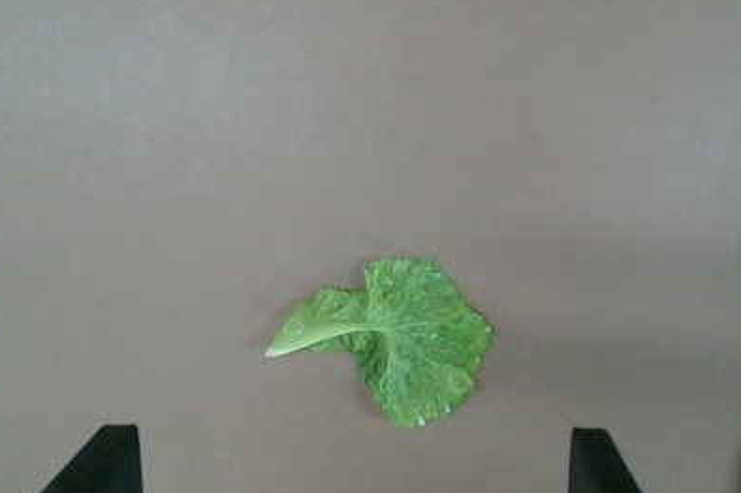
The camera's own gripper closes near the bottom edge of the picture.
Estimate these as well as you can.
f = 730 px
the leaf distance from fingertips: 16 inches
